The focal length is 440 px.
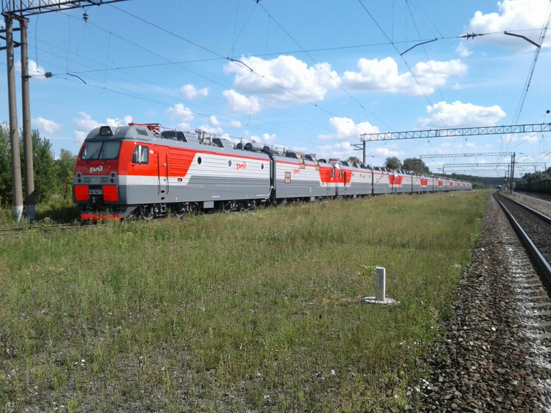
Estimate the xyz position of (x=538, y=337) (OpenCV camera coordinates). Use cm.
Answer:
(332, 165, 554)

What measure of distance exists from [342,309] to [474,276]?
4053 mm

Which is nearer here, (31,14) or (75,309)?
(75,309)

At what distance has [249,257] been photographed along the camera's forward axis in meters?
9.70

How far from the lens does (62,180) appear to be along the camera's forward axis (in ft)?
78.7

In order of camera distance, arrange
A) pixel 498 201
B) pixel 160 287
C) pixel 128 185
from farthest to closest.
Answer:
1. pixel 498 201
2. pixel 128 185
3. pixel 160 287

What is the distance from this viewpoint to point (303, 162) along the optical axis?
29.6 m

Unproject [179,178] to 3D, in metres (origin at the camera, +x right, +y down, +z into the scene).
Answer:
(-3.69, -1.07, 16.91)

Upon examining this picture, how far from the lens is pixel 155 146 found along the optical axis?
15.5m

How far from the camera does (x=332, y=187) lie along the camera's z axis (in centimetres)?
3459

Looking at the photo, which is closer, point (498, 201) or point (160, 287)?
point (160, 287)

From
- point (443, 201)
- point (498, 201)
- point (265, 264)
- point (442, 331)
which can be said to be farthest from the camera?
point (498, 201)

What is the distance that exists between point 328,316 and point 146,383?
2.66m

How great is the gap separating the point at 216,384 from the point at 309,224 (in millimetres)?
11140

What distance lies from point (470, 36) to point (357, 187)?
898 inches

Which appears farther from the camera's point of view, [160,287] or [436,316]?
[160,287]

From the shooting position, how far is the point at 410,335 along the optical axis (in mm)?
5211

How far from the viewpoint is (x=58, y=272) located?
7.88 metres

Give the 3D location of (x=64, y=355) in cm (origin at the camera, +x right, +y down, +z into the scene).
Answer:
(-225, 159, 469)

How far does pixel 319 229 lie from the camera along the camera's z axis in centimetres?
1395

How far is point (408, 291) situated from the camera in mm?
7250

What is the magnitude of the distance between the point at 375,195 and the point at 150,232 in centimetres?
3644

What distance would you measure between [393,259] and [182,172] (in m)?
9.74
